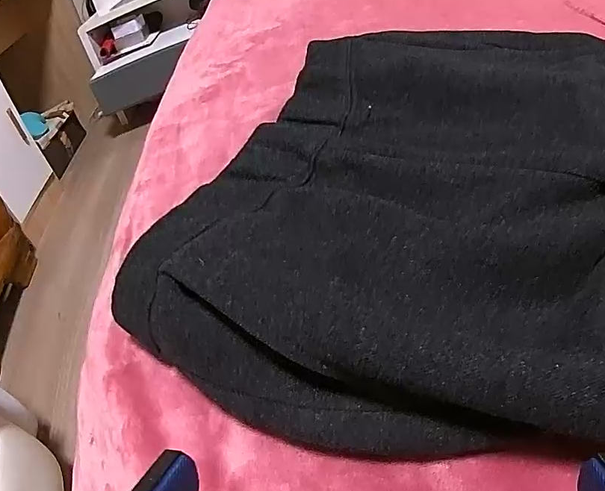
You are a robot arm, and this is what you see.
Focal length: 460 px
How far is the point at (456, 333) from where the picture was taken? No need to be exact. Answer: 0.14 metres
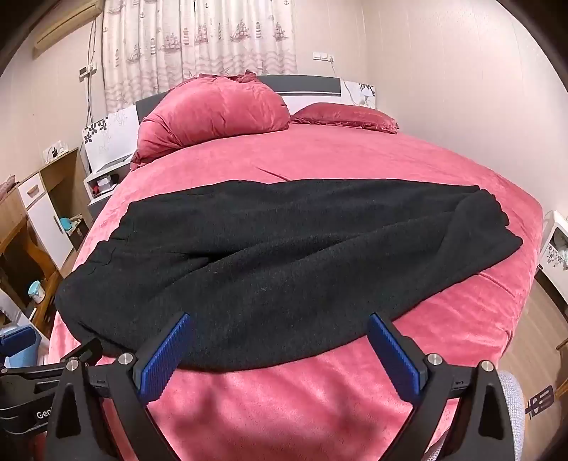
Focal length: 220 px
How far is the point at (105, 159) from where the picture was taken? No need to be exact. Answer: 1.31 metres
